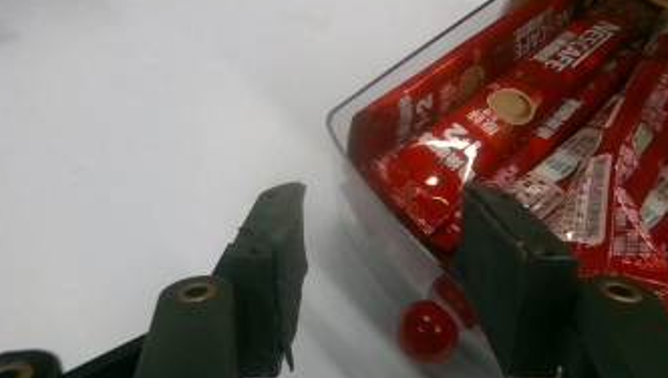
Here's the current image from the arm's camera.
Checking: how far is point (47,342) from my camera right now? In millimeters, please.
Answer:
About 146 mm.
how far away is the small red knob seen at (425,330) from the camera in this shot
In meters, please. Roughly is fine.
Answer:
About 0.12 m.
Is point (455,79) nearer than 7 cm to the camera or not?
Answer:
No.
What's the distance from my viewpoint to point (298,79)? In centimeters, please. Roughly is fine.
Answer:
About 24 cm.
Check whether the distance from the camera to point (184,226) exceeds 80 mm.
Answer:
Yes.
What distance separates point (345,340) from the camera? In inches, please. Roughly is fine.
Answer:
About 6 in.
